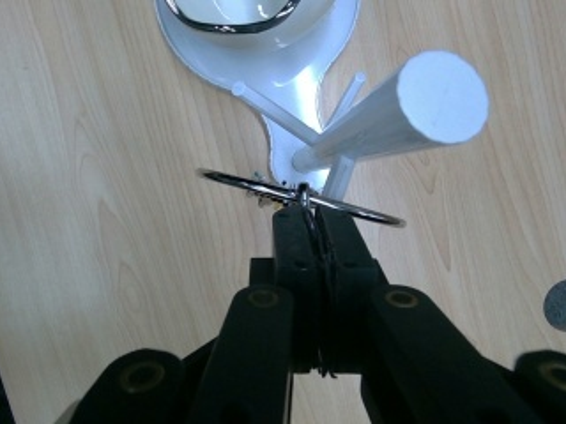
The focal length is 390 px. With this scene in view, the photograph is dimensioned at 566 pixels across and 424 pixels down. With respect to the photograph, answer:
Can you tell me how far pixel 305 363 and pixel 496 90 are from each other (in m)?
0.345

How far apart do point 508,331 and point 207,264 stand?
282 mm

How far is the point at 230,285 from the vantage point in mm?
336

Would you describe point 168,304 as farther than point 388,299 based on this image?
Yes

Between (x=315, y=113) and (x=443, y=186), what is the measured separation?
0.425 ft

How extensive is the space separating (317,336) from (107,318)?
0.304 m

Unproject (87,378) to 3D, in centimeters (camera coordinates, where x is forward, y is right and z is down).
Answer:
(33.3, -17.2, 14.7)

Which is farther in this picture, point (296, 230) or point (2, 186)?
point (2, 186)

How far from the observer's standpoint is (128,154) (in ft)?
1.055

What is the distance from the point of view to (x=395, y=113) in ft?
0.264

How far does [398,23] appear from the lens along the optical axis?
329 mm

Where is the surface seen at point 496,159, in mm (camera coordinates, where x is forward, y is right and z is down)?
(344, 189, -46)

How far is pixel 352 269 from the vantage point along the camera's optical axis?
3.06 inches

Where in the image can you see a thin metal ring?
[301,196]

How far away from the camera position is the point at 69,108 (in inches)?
12.42

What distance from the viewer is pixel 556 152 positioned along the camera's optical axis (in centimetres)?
34.7

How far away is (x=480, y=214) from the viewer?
347 mm

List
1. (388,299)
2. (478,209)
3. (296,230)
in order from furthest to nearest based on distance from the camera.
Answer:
(478,209) → (296,230) → (388,299)
